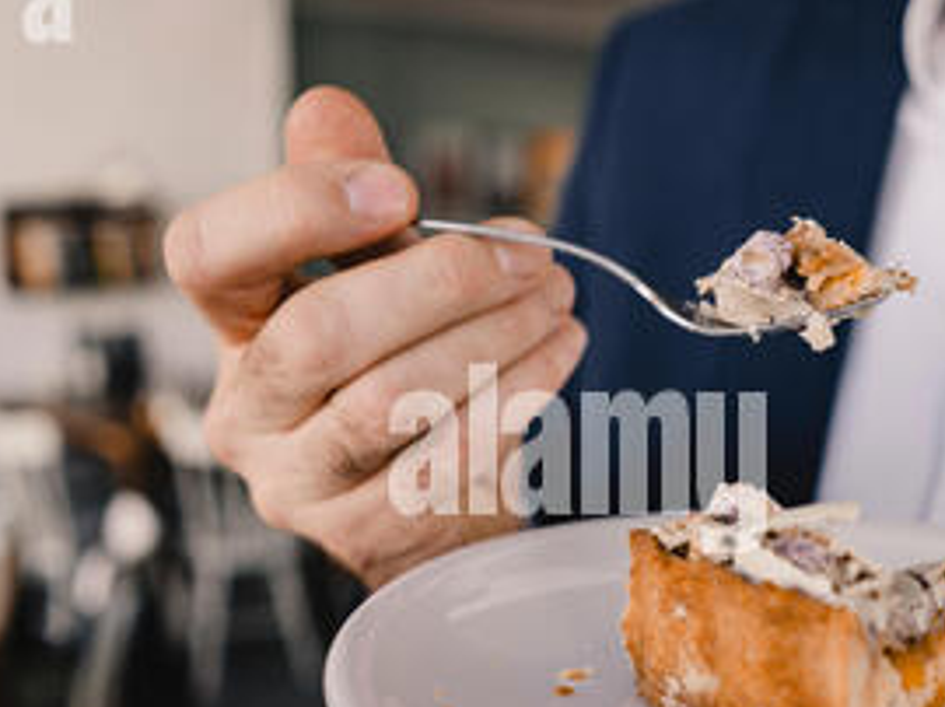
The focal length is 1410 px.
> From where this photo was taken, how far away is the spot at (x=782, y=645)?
28.1cm
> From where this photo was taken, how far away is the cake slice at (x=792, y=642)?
27.9cm
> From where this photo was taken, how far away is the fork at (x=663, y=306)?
31.1cm
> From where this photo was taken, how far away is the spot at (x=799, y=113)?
38.9cm
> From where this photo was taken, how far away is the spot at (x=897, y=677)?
27.5cm
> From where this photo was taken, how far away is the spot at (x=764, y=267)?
30.7cm
